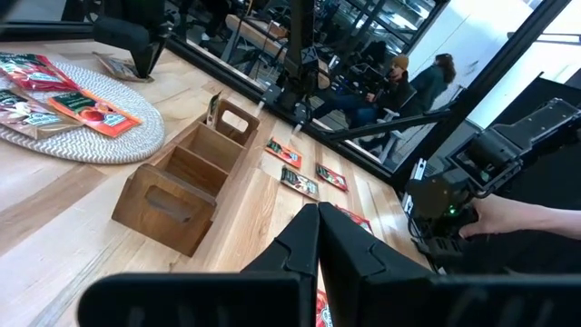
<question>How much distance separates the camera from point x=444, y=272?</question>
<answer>22.0 inches.</answer>
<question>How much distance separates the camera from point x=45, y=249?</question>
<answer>8.2 inches.</answer>
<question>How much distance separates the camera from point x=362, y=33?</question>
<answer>134.0 inches.</answer>
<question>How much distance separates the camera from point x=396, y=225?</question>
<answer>23.6 inches.</answer>
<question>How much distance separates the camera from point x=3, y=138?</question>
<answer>10.0 inches.</answer>
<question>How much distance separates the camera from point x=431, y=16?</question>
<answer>129.7 inches.</answer>
